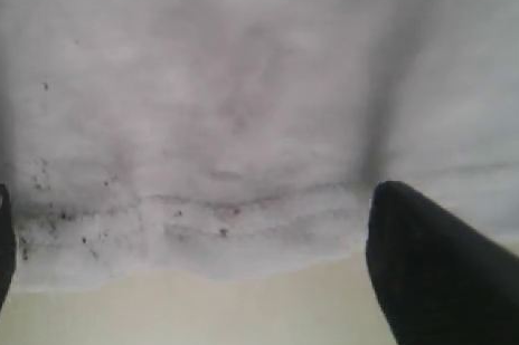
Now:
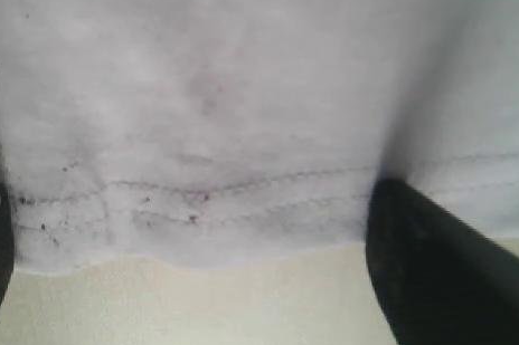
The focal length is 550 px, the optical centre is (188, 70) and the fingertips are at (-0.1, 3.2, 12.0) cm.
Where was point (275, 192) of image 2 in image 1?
[297, 205]
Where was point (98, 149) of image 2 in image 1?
[137, 164]
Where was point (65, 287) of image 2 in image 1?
[100, 302]
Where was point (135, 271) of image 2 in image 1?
[166, 286]
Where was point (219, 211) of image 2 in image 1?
[248, 224]
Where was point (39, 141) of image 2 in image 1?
[83, 157]
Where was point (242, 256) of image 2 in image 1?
[267, 266]
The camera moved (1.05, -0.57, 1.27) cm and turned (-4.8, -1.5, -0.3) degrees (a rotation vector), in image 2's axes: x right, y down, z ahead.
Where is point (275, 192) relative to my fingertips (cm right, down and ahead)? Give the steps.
In image 1: (297, 205)
Lens distortion: small
Corrected for the turn = (297, 205) rotated by (4.8, 1.5, 0.3) degrees = (309, 158)
Disparity in x = 309 − 275 = 34 px
Pixels from centre = 309 − 188 = 121 px
Depth = (focal length × move right − pixels from centre × move ahead) / disparity = (550 × 1.05 − 121 × 1.27) / 34 = (577.5 − 153.67) / 34 = 423.83 / 34 = 12.5 cm
Right of the camera = (x − centre x) × depth / focal length = (275 − 188) × 12.5 / 550 = 2.0 cm
Down from the camera = (y − centre y) × depth / focal length = (192 − 70) × 12.5 / 550 = 2.8 cm
Offset = (right, down, depth) − fingertips = (2.0, 2.8, 12.5) − (-0.1, 3.2, 12.0) = (2.1, -0.4, 0.5) cm
Between the fingers? maybe
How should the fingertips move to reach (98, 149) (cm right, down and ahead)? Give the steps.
In image 1: (137, 164)
Lens distortion: small
Corrected for the turn = (137, 164) rotated by (4.8, 1.5, 0.3) degrees = (152, 117)
Disparity in x = 152 − 98 = 54 px
Pixels from centre = 152 − 188 = -36 px
Depth = (focal length × move right − pixels from centre × move ahead) / disparity = (550 × 1.05 − (-36) × 1.27) / 54 = (577.5 − (-45.72)) / 54 = 623.22 / 54 = 11.5 cm
Right of the camera = (x − centre x) × depth / focal length = (98 − 188) × 11.5 / 550 = -1.9 cm
Down from the camera = (y − centre y) × depth / focal length = (149 − 70) × 11.5 / 550 = 1.7 cm
Offset = (right, down, depth) − fingertips = (-1.9, 1.7, 11.5) − (-0.1, 3.2, 12.0) = (-1.8, -1.5, -0.5) cm
Between the fingers? maybe
